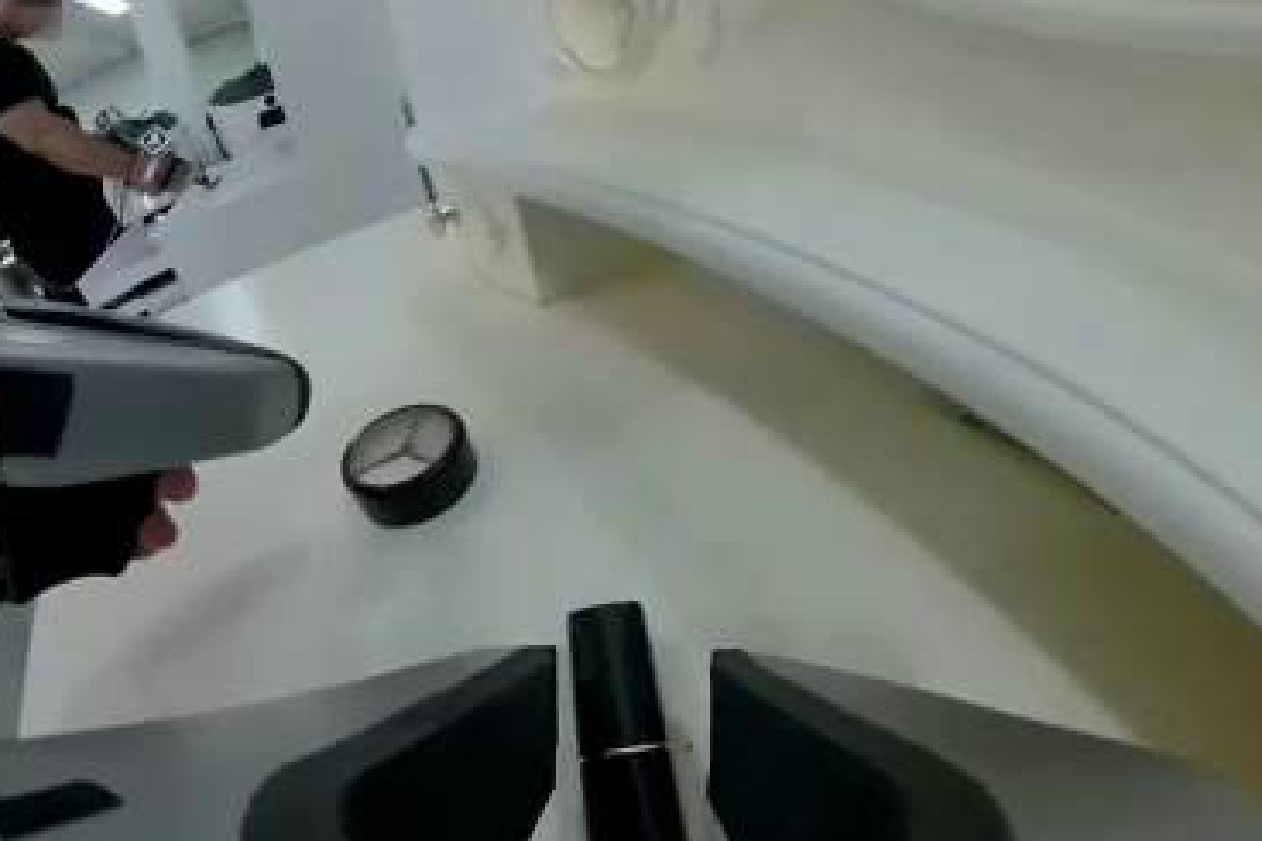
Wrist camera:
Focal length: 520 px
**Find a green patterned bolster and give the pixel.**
This photo doesn't show any green patterned bolster.

